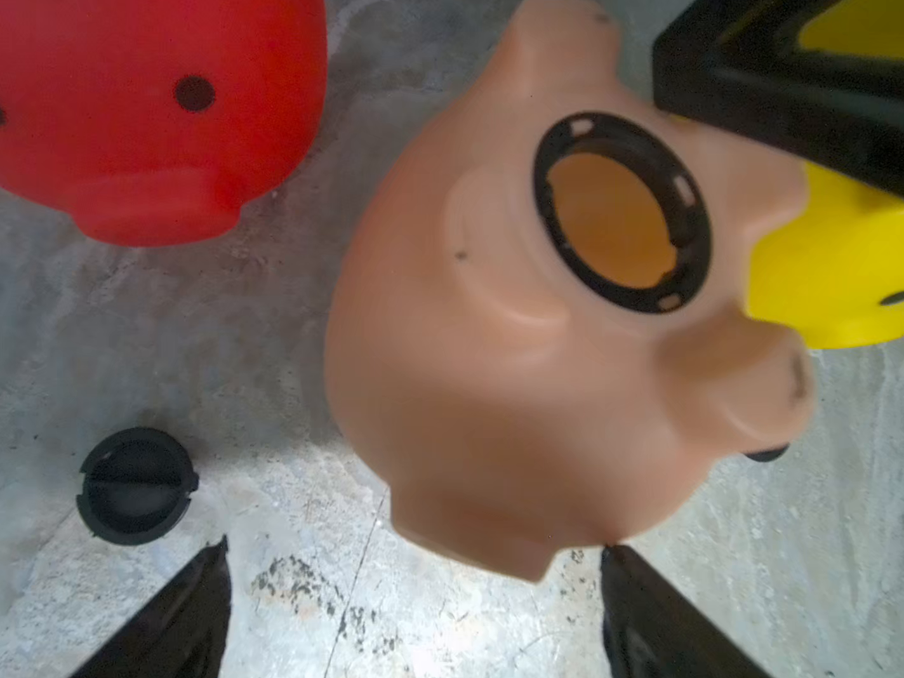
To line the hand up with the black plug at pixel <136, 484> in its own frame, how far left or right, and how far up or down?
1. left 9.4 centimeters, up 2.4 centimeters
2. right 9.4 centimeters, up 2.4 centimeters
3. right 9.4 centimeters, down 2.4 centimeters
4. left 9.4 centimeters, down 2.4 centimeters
4
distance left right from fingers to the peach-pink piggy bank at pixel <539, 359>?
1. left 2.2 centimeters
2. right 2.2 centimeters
2
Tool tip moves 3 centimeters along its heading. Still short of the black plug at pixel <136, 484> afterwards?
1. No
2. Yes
2
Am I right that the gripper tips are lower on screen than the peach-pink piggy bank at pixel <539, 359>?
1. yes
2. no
1
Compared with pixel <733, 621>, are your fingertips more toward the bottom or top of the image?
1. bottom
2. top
2
